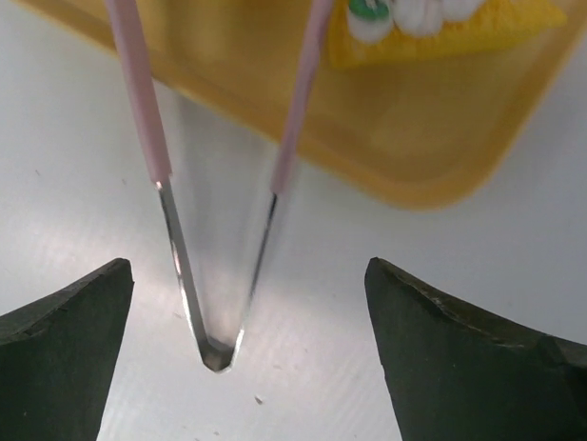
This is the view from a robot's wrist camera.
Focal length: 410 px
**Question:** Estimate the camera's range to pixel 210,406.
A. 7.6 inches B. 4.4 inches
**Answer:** A.

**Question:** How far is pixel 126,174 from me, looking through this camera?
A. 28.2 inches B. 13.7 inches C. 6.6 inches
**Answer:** C.

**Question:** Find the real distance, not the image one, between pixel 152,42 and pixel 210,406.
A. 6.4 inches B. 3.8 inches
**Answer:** A.

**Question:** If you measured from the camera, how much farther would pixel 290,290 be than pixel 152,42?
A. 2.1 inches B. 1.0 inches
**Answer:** B.

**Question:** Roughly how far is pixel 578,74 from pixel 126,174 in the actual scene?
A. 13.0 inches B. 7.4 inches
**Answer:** B.

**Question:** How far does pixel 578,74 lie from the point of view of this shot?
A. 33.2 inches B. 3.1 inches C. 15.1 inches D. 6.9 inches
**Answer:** D.

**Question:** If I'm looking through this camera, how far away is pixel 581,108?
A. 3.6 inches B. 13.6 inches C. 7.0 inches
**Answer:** C.

